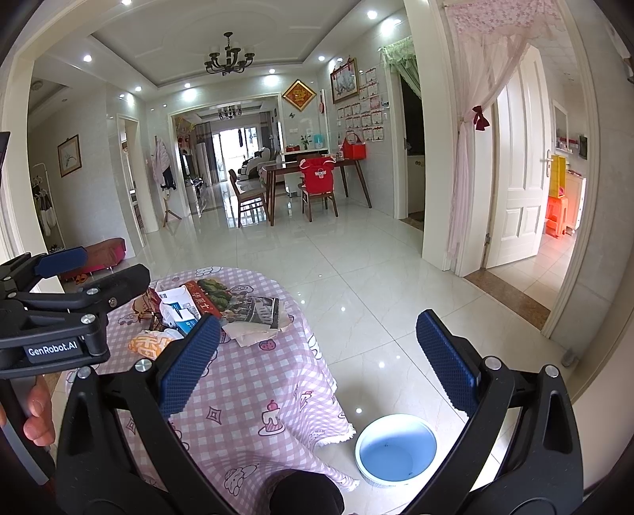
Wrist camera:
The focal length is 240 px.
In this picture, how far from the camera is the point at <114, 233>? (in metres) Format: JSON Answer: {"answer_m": 2.45}
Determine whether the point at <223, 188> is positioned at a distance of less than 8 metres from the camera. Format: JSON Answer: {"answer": true}
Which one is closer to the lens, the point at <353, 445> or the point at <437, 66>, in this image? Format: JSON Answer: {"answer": "point at <353, 445>"}
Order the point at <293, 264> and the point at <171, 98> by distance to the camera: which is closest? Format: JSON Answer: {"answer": "point at <293, 264>"}
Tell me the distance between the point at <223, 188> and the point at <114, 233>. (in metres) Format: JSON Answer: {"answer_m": 3.07}
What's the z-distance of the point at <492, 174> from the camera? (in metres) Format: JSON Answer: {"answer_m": 1.40}
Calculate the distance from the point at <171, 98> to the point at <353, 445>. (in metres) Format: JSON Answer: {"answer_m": 5.28}
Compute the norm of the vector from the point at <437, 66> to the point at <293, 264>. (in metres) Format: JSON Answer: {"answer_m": 1.98}
